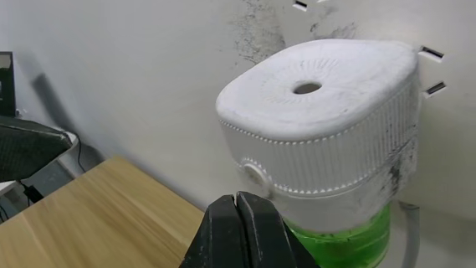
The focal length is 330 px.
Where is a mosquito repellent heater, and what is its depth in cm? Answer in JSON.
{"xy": [319, 121], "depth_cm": 8.8}
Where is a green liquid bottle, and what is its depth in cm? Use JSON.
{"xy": [348, 254], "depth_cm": 12.4}
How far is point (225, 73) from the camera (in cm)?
25.2
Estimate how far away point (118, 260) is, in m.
0.424
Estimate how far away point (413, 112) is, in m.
0.104
